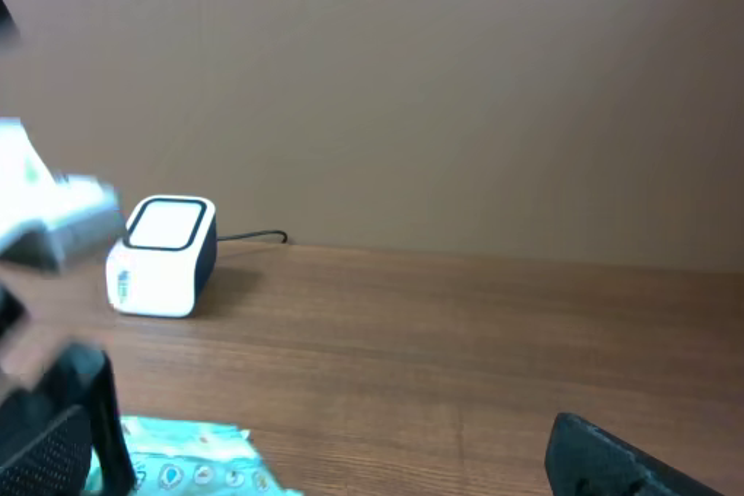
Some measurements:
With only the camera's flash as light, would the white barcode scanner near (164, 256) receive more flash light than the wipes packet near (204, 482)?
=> no
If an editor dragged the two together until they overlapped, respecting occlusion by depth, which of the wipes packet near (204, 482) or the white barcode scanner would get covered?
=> the white barcode scanner
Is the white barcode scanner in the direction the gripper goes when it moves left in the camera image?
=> yes
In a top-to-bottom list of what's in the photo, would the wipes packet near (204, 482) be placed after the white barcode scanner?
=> yes
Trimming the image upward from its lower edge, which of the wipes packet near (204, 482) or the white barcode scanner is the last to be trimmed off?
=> the white barcode scanner
